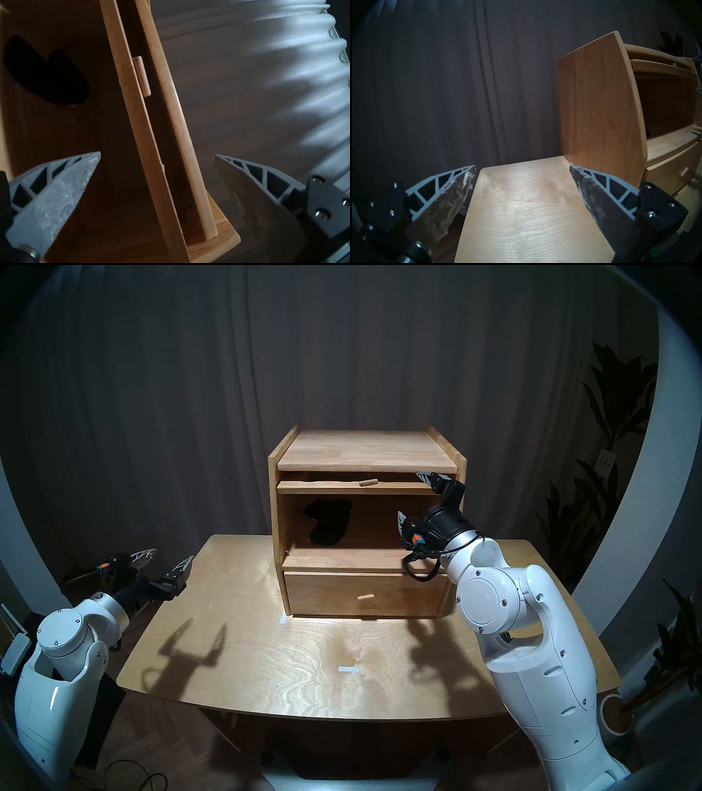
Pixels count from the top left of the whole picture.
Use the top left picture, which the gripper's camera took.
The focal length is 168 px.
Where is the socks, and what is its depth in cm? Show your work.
Location: (47, 74)
Edges: (4, 47), (89, 94)
Size in the image = √((89 - 4)² + (94 - 47)²) = 97 px
Real size ≈ 15.1 cm
Distance from the camera = focal length × real size / size in the image = 168 × 15.1 / 97 = 26.2 cm
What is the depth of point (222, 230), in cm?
16.7
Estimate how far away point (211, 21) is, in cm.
109.4
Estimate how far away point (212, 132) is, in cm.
102.3
